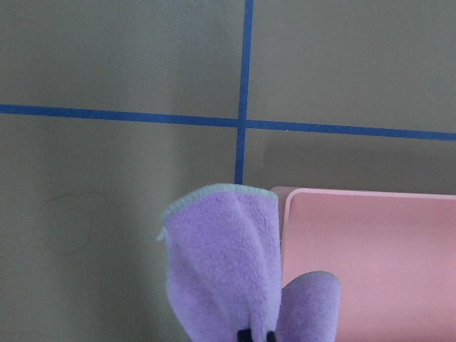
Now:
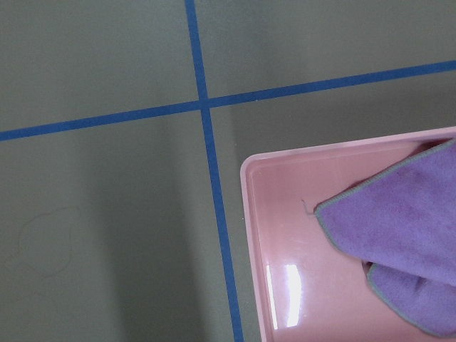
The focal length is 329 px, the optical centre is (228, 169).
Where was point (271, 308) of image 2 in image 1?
hidden
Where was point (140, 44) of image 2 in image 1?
[195, 55]
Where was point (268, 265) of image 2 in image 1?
hidden
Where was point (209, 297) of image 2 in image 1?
hidden
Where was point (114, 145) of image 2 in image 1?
[152, 143]
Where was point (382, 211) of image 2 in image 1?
[367, 242]
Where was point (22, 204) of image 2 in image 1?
[48, 182]
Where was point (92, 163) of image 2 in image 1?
[127, 155]
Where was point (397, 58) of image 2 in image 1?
[404, 121]
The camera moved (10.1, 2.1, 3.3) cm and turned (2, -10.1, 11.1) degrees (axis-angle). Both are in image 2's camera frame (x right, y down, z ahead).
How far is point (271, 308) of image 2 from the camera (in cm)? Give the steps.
In image 1: hidden, so can't triangulate
Depth: about 35.3 cm
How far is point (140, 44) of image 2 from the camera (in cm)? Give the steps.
In image 1: (195, 55)
Lens distortion: small
Corrected for the turn = (195, 55) rotated by (-2, 10.1, -11.1) degrees = (233, 71)
Shift in x = 233 - 140 = 93 px
Pixels from centre = 233 - 228 = 5 px
Depth = (focal length * move right - pixels from centre * move ahead) / shift = (329 * 10.1 - 5 * 3.3) / 93 = (3322.9 - 16.5) / 93 = 3306.4 / 93 = 35.6 cm
